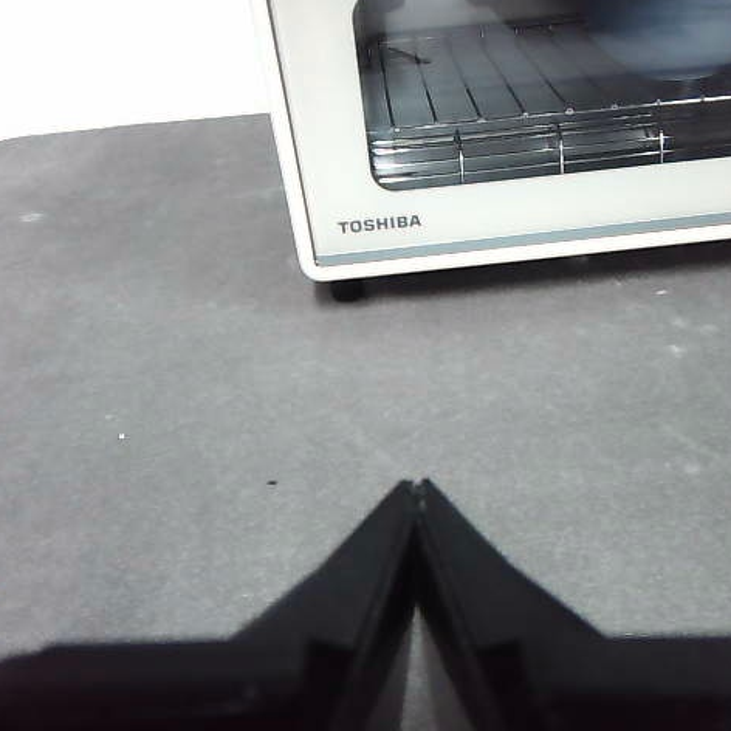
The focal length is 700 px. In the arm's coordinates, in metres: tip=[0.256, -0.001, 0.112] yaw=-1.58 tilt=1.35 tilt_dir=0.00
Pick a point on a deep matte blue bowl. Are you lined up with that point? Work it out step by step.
Deep matte blue bowl: at (674, 27)
Going straight down, the gripper lands: below the picture
Gap right in the picture ≈ 0.119 m
Gap up in the picture ≈ 0.242 m
Picture right, in the arm's axes = (cos(yaw), sin(yaw)) = (cos(-1.58), sin(-1.58)) = (-0.009, -1.000)
Picture up, in the arm's axes = (-sin(yaw), cos(yaw)) = (1.000, -0.009)
Move = gap right × picture right + gap up × picture up = 0.119 × (-0.009, -1.000) + 0.242 × (1.000, -0.009) = (0.241, -0.121) m
New position = tip + move = (0.256, -0.001) + (0.241, -0.121) = (0.497, -0.122) m
Distance to move = √(0.241² + (-0.121)²) = 0.270 m
Lined up (within 0.02 m)? 0.270 ≥ 0.02, so no
